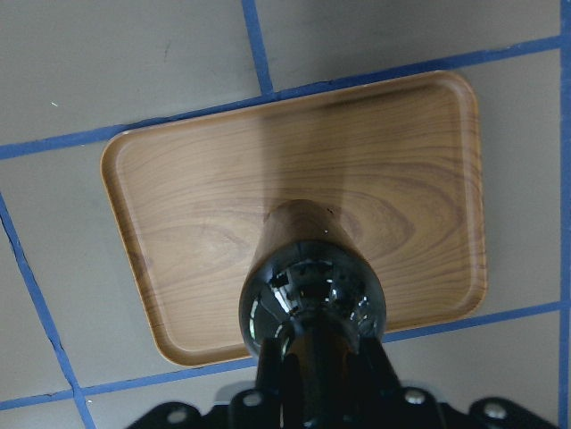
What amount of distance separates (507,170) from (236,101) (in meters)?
0.239

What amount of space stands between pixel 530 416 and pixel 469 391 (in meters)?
0.371

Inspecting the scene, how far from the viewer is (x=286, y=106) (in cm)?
33.7

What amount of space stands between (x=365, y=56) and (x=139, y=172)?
8.17 inches

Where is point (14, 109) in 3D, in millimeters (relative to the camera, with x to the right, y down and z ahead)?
(-220, -86, 332)

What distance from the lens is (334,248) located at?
0.198m

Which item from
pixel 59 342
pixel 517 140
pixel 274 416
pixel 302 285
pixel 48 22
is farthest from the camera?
pixel 59 342

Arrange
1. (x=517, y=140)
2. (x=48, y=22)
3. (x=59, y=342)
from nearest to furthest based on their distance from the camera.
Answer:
(x=48, y=22) < (x=517, y=140) < (x=59, y=342)

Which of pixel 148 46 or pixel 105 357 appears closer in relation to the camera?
pixel 148 46

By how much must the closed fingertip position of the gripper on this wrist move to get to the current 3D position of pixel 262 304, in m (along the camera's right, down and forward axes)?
(-0.024, -0.017, 0.030)

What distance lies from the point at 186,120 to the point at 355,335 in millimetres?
240

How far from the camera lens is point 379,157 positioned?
0.351m

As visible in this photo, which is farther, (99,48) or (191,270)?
(191,270)

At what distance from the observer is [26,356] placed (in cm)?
39.7

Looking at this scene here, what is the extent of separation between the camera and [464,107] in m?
0.340

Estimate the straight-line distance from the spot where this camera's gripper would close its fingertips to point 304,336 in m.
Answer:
0.014

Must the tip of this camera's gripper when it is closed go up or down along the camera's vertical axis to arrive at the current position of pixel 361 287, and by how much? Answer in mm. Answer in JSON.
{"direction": "up", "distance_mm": 25}

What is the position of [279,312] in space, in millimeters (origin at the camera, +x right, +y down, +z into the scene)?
(-4, 42, 183)

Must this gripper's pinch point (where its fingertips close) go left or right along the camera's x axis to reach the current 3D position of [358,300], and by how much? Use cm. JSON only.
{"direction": "right", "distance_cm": 1.9}

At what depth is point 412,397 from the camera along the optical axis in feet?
0.371

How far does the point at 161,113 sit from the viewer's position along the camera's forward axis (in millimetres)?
336

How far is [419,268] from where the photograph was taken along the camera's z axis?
382mm

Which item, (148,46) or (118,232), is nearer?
(148,46)

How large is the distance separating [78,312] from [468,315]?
0.364m

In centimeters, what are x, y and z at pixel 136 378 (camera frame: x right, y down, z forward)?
(-14.9, 16.0, 40.9)

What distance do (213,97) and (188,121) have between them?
2.8cm

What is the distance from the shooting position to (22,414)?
0.416 meters
